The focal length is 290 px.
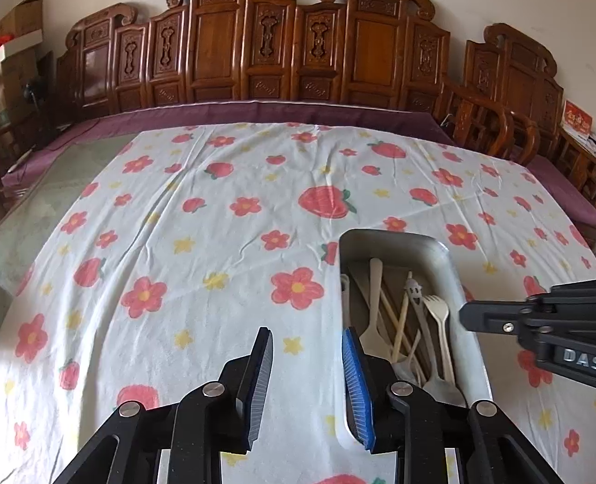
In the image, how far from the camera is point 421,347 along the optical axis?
244 mm

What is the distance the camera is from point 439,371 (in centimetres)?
22.3

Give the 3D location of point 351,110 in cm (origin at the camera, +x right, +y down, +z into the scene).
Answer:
(21.2, -54.3, 106.2)

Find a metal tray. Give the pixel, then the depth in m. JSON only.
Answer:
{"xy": [444, 251], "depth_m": 0.274}

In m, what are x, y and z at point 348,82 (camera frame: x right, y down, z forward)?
(0.211, -0.703, 1.097)

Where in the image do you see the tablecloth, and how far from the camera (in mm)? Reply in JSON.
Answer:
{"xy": [197, 246], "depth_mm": 336}

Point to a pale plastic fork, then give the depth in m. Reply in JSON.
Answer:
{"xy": [440, 319], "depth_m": 0.248}

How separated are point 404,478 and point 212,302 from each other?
26.2cm

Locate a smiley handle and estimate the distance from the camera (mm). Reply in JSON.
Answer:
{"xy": [416, 294], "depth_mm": 282}

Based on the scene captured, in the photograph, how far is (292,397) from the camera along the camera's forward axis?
21.4cm

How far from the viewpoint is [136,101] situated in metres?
1.14

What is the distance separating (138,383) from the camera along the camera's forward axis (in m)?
0.21

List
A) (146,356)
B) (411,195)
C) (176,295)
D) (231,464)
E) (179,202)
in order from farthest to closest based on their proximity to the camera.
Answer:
(411,195)
(179,202)
(176,295)
(146,356)
(231,464)

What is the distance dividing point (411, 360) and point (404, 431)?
0.646 ft

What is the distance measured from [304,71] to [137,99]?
0.82 metres

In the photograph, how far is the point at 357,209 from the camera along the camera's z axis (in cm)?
39.9

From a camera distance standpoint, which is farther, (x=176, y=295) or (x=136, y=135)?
(x=136, y=135)

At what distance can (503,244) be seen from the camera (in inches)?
14.51

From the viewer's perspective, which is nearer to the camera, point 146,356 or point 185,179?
point 146,356

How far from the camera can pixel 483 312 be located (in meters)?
0.14

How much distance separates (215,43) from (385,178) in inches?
42.99
